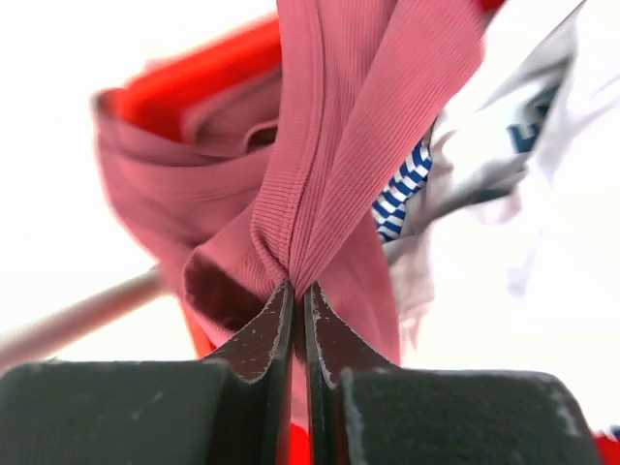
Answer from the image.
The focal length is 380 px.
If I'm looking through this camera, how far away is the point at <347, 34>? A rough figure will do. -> It's about 16 cm away.
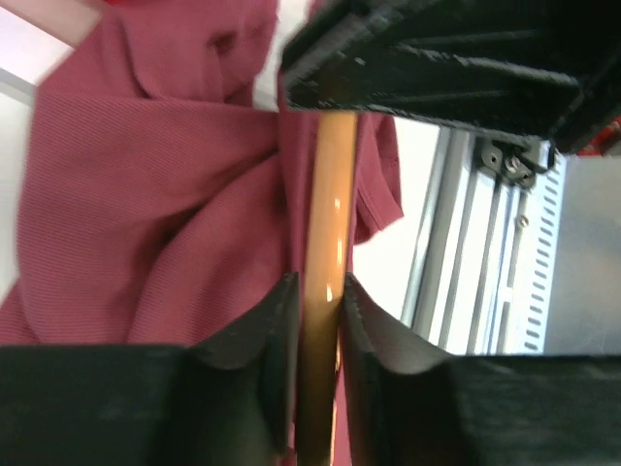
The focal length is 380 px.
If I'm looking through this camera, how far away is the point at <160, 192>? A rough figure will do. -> It's about 20 cm away.
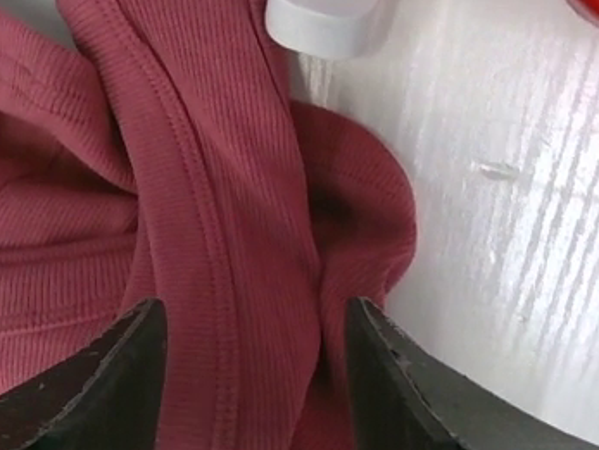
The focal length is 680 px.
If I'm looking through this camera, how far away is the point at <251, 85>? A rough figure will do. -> It's about 17 cm away.
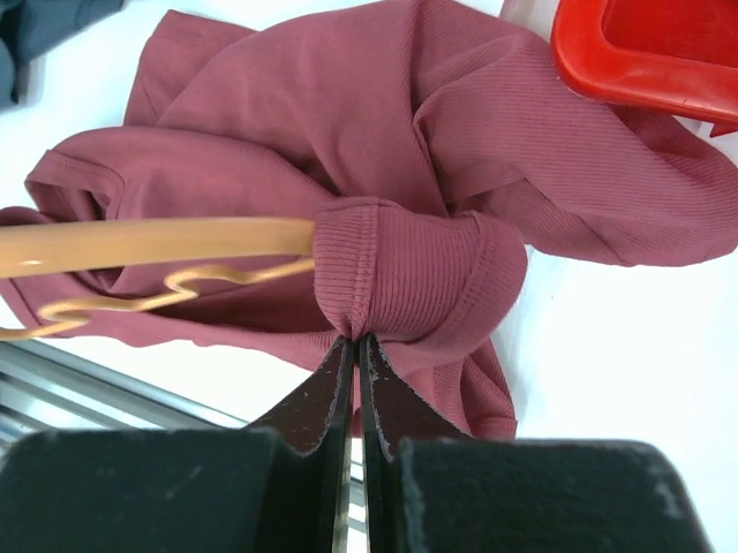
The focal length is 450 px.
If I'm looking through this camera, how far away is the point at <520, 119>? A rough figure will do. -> It's about 17 cm away.
